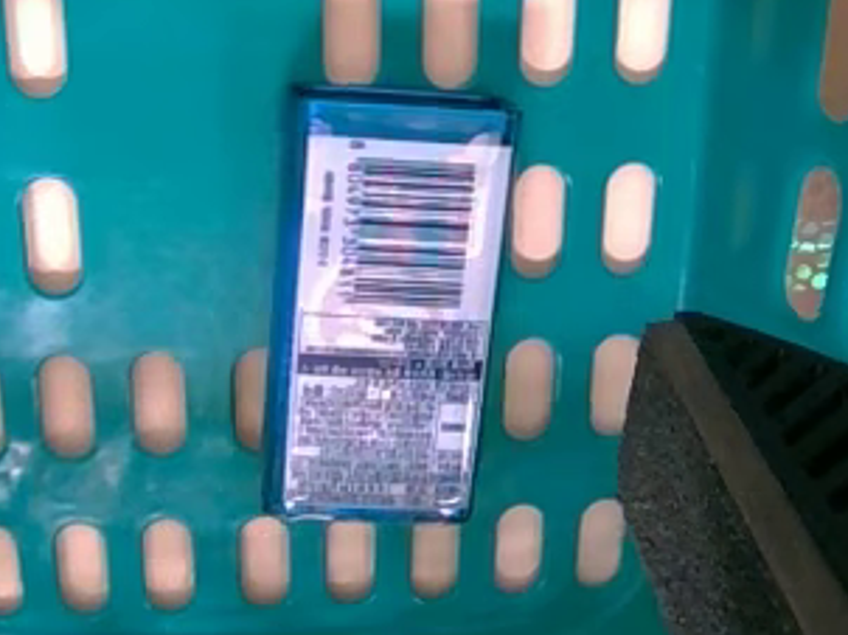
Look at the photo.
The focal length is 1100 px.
Edge to edge, how wide is the barcode at pixel <405, 203> in cm? Answer in a sentence. My estimate is 2.2 cm.
